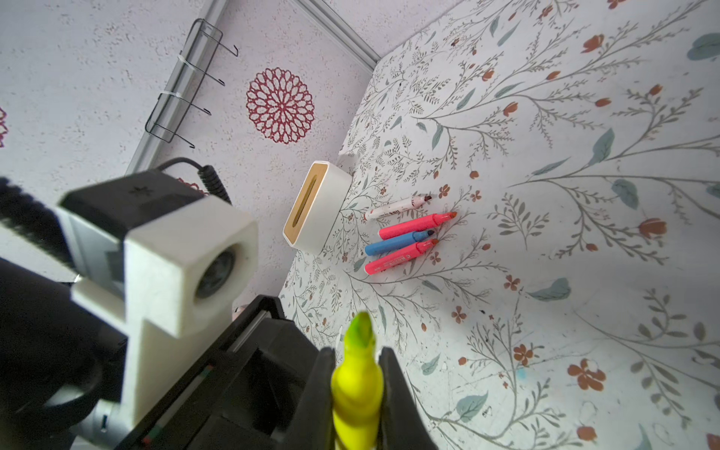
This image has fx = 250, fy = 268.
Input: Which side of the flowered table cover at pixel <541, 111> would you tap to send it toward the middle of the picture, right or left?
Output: right
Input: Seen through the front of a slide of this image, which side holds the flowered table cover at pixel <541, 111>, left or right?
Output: right
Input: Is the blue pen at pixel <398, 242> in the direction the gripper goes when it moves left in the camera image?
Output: no
